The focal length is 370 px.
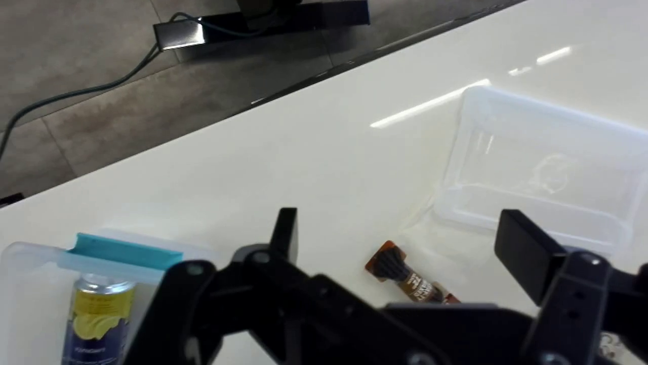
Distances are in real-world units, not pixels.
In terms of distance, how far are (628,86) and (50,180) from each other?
144.3 centimetres

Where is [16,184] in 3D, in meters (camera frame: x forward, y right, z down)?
(1.172, -0.974, 0.003)

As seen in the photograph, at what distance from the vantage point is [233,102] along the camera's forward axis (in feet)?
3.93

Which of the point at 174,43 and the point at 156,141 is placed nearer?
the point at 174,43

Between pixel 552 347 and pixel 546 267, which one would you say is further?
pixel 546 267

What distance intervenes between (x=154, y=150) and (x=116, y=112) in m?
0.91

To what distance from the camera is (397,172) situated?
0.44 metres

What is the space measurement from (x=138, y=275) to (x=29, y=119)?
3.809 feet

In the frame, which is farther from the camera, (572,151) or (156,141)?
(156,141)

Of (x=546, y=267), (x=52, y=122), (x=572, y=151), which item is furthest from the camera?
(x=52, y=122)

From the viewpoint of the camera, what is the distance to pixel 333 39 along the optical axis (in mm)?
1197

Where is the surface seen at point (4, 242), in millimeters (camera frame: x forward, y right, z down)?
(404, -349, 63)

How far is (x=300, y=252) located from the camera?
449 mm

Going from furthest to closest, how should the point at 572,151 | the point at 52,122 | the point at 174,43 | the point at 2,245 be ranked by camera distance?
1. the point at 52,122
2. the point at 174,43
3. the point at 572,151
4. the point at 2,245

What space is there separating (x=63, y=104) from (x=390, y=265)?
1178 millimetres

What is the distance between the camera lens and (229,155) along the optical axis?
1.370 ft

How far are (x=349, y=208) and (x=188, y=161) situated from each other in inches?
7.57

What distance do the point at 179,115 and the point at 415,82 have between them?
954 millimetres

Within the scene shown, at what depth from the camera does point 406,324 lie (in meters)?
0.09

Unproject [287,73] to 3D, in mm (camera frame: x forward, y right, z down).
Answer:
(1200, -125, -355)

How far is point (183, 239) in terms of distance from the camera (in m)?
0.43

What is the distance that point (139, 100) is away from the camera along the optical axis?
1164 mm

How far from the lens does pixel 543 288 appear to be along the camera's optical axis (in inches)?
5.02
